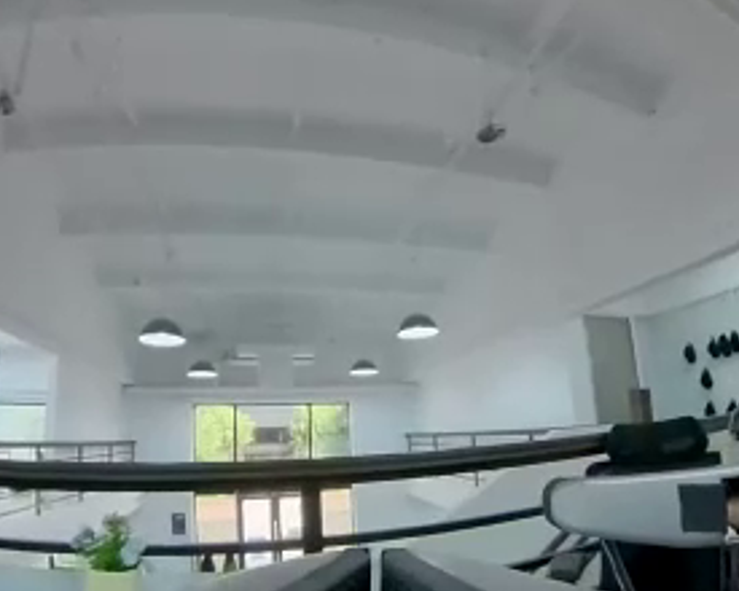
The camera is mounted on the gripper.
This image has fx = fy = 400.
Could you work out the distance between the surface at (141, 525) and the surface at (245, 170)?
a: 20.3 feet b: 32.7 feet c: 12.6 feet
a
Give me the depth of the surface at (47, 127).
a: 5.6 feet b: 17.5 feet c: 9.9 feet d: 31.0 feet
c
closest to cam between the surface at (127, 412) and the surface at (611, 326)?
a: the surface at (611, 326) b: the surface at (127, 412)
a
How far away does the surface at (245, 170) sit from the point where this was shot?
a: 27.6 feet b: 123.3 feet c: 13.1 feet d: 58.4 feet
c
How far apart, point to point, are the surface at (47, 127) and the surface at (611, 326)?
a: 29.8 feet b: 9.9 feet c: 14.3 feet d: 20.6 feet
d
